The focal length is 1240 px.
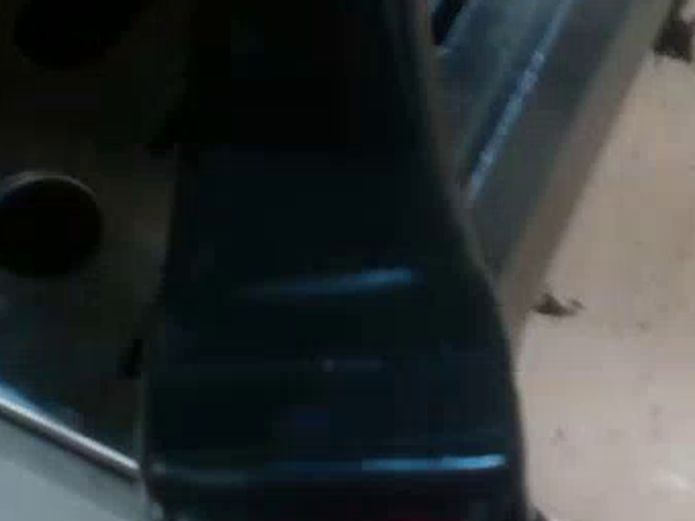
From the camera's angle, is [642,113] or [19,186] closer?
[19,186]

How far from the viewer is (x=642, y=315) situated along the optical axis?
0.26 meters

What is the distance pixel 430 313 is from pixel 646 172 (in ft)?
0.66

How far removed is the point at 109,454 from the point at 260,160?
89 mm

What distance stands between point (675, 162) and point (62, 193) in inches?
5.75

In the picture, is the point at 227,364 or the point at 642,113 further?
the point at 642,113

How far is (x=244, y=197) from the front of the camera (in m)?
0.10

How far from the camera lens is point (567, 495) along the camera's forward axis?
0.785ft

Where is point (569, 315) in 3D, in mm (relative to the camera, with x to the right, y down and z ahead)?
(46, 12, 260)

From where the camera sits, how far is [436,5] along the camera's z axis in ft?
0.74

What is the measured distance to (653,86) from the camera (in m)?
0.29

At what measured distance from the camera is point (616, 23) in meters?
0.23

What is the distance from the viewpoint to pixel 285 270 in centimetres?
9.2

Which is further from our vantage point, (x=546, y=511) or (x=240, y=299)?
(x=546, y=511)

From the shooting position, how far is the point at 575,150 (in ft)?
0.74

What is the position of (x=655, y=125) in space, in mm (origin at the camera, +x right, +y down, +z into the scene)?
(69, -30, 288)

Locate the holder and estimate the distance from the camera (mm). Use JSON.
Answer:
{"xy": [305, 193], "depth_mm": 97}
